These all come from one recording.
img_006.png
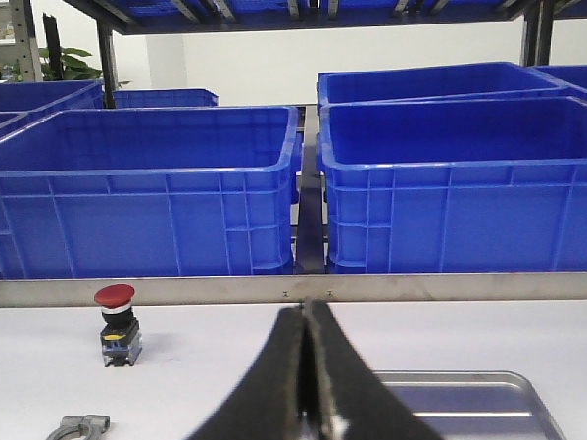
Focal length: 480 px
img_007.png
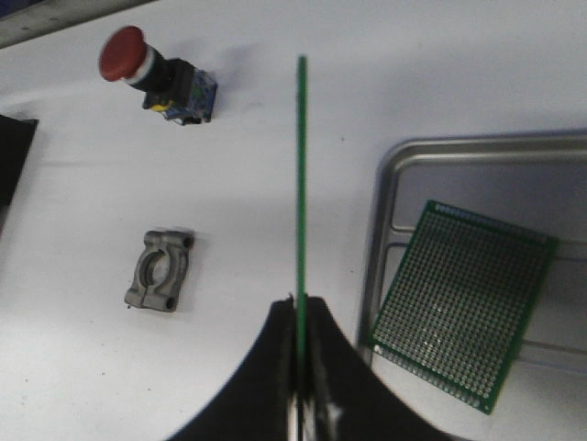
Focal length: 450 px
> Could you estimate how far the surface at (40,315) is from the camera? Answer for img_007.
14.7 in
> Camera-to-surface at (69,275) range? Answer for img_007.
14.5 in
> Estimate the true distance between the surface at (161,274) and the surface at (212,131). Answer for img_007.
4.2 in
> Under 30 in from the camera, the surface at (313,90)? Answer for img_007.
Yes
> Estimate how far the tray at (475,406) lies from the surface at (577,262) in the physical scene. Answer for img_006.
10.9 in
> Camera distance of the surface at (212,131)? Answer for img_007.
12.9 in
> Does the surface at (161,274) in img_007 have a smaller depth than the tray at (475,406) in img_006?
Yes
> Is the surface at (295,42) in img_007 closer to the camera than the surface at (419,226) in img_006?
Yes
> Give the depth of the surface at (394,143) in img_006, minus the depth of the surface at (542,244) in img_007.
25.2 in
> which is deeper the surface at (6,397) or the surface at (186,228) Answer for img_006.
The surface at (186,228)
